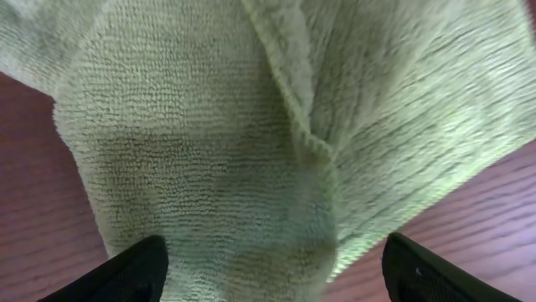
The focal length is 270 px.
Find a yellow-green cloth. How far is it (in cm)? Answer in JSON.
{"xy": [274, 122], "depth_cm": 10.2}
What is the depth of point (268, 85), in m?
0.10
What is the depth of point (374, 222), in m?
0.12
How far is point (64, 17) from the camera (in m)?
0.09
